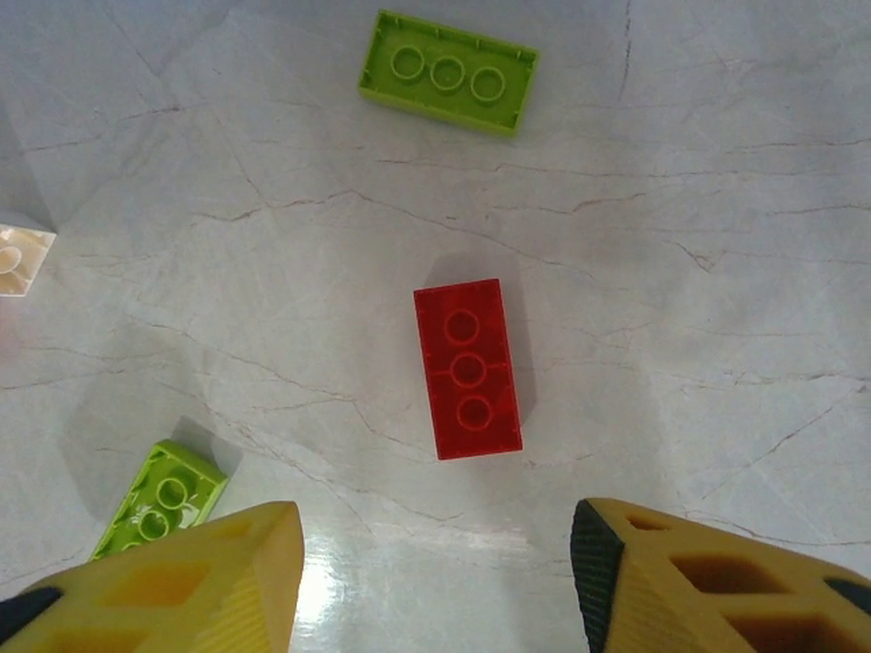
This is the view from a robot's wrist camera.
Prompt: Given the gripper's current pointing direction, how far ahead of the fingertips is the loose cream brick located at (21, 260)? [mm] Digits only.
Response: 143

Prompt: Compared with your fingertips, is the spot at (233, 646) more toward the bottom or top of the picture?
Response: bottom

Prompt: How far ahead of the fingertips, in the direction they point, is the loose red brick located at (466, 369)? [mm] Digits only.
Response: 104

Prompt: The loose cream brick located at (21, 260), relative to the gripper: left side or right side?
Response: left

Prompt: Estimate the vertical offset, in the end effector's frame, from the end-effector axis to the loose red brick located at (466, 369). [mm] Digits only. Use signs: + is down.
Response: +29

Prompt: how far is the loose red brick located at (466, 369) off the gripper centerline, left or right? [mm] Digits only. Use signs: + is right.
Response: +12

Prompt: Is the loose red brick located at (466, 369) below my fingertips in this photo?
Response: no

